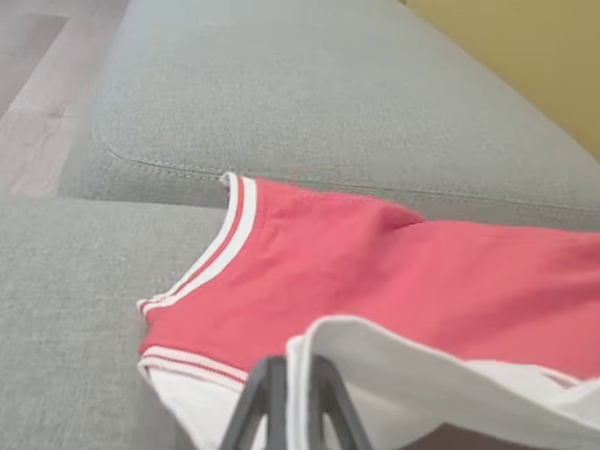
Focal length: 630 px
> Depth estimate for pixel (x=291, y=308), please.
about 25.1 cm
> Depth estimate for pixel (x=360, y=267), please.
about 28.4 cm
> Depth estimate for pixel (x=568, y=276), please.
about 30.4 cm
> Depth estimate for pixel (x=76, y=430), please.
about 20.5 cm
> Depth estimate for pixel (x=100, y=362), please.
about 23.6 cm
